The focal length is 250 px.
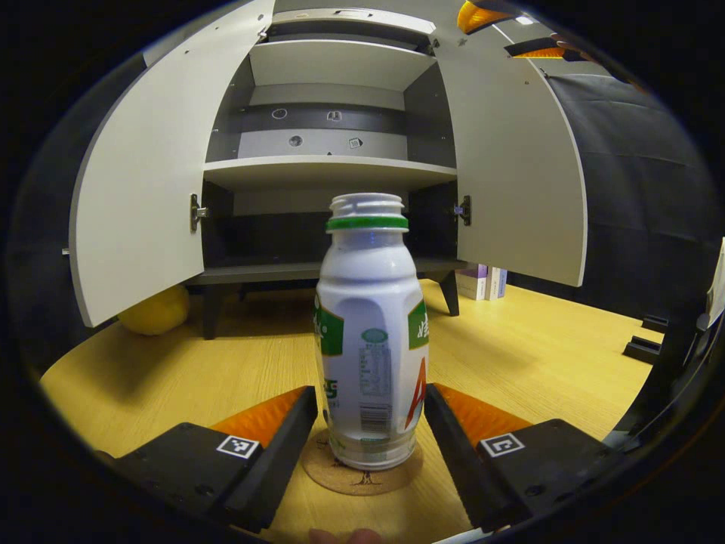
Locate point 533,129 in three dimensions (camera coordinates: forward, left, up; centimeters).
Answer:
(21.8, -23.9, 23.1)

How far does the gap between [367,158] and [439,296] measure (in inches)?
17.30

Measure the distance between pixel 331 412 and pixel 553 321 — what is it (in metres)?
0.534

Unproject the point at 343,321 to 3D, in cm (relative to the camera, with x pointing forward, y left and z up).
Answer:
(9.7, 0.8, -2.3)

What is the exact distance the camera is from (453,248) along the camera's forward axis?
1.547 ft

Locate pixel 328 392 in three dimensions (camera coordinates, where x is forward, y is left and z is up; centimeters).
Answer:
(10.5, 1.7, -6.7)

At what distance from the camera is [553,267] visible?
238mm

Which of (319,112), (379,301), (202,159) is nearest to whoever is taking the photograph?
(379,301)

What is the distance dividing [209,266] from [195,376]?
234mm

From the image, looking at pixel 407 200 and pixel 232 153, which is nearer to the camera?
pixel 232 153

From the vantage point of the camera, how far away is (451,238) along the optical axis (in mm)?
473

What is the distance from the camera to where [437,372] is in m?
0.285

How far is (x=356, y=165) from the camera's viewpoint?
37.2cm

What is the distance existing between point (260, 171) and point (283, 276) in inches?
8.52

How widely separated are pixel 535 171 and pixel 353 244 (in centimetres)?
31.3

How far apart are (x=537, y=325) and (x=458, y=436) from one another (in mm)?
458

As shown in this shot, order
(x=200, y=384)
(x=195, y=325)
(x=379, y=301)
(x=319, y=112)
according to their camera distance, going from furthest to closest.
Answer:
(x=319, y=112)
(x=195, y=325)
(x=200, y=384)
(x=379, y=301)

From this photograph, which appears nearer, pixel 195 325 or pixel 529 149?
pixel 529 149

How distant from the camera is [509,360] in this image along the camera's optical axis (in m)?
0.290

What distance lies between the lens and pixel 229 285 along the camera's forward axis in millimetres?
387

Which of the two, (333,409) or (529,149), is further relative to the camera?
(529,149)

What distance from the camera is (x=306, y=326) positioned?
0.434 meters

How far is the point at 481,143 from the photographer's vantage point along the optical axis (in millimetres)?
333
